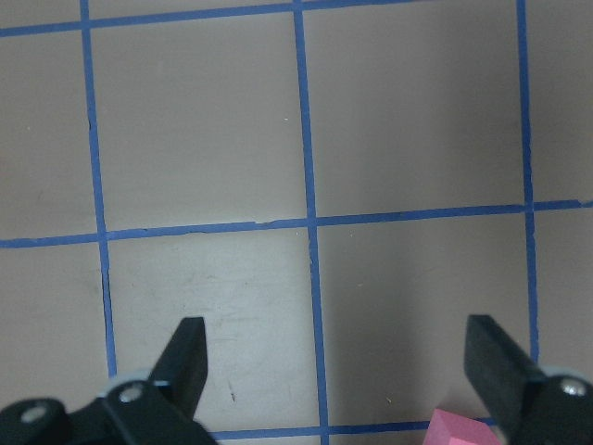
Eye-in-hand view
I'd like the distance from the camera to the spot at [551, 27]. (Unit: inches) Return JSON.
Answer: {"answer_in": 18}
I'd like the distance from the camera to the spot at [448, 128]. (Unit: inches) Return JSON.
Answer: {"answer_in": 19}
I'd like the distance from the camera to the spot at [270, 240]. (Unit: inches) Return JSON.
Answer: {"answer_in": 19}
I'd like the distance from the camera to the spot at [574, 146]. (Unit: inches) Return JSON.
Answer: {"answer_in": 19}
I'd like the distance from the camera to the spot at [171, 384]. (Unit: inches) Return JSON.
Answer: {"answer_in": 4}
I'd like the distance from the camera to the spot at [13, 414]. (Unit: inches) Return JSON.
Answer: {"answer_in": 4}
